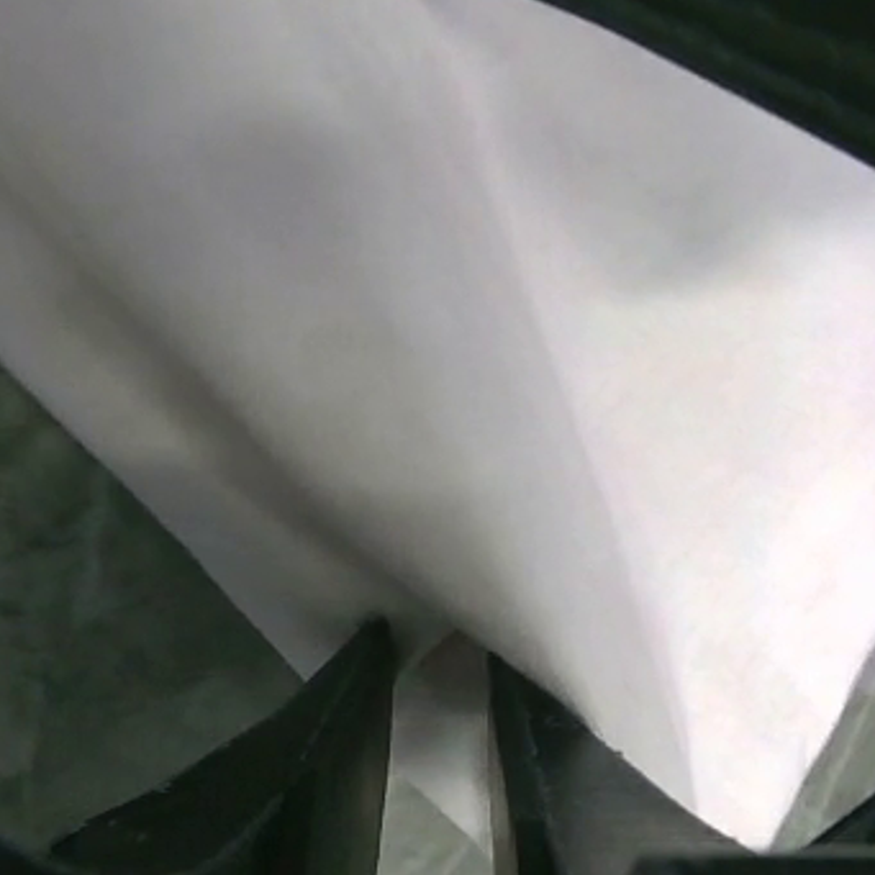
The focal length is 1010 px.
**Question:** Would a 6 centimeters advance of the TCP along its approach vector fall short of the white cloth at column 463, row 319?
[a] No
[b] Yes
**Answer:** [a]

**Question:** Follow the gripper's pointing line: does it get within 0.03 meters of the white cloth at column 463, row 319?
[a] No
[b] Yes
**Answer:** [a]

